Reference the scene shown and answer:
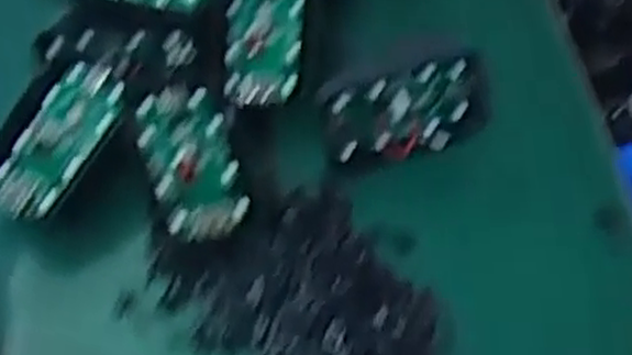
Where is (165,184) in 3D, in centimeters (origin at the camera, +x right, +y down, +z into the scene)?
(-5.7, 0.2, 32.8)

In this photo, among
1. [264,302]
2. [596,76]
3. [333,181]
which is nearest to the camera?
[264,302]

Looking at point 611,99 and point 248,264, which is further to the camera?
point 611,99

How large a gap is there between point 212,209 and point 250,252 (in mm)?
22

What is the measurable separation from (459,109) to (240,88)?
0.094 m

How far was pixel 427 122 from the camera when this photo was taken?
0.367 m

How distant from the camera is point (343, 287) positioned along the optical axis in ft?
1.061

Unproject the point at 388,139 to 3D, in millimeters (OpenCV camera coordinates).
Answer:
(30, -16, 361)

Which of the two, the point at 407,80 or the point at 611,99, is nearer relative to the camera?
the point at 407,80

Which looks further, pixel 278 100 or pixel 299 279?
pixel 278 100

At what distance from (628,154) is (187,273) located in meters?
0.290

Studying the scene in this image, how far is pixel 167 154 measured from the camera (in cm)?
33.5

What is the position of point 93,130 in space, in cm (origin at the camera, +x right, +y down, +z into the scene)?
(-9.0, -1.9, 34.8)

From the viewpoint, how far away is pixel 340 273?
0.329m

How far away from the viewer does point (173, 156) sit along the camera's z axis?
33.6cm

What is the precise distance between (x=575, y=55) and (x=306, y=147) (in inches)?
5.37

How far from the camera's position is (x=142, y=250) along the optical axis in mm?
344

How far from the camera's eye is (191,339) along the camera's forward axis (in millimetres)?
322

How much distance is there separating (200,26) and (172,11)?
14 mm

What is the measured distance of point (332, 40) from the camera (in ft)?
1.262

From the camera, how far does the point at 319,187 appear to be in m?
0.353

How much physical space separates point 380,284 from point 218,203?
0.069m

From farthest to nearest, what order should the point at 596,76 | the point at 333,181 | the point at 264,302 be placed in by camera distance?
1. the point at 596,76
2. the point at 333,181
3. the point at 264,302
